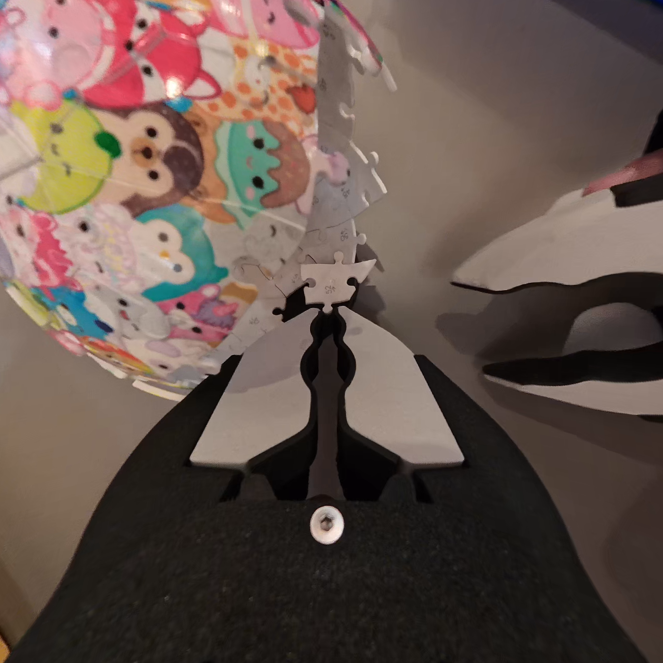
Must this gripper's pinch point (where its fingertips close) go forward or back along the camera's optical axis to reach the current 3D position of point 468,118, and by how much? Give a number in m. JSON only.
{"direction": "forward", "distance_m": 0.032}

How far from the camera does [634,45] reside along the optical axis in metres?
0.172

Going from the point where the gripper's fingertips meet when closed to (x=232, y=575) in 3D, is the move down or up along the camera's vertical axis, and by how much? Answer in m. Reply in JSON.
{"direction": "down", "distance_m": 0.048}

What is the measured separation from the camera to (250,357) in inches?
3.67

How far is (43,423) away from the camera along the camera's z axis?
0.569ft

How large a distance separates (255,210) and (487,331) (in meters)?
0.154

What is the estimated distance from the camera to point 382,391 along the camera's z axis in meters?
0.081

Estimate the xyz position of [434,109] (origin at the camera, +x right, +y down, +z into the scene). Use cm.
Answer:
(6.6, -14.2, 17.8)

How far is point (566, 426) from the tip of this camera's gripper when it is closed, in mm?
143

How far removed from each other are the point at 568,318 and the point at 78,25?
0.209 metres

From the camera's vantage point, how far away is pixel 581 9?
0.581ft

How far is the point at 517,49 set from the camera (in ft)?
0.583

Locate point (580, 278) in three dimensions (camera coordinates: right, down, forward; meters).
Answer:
(0.083, -0.018, 0.093)

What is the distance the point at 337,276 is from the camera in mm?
148

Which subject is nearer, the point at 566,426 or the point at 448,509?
the point at 448,509

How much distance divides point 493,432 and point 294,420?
5.0 cm

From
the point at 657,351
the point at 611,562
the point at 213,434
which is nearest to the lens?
the point at 213,434

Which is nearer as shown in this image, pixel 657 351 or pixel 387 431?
pixel 387 431

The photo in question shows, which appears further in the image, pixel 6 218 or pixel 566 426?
pixel 566 426

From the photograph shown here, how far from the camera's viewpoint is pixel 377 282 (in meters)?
0.168

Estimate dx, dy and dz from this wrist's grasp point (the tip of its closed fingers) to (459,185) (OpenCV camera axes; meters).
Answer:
(0.080, -0.080, 0.028)

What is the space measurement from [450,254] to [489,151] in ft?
0.232

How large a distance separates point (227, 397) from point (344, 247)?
0.335 feet

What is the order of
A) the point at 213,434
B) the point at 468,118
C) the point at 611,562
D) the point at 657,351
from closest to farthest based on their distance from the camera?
the point at 213,434 < the point at 657,351 < the point at 611,562 < the point at 468,118

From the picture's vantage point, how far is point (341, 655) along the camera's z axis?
1.43 inches

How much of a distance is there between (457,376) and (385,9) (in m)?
0.248

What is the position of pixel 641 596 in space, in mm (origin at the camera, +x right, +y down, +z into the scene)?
(155, 133, 139)
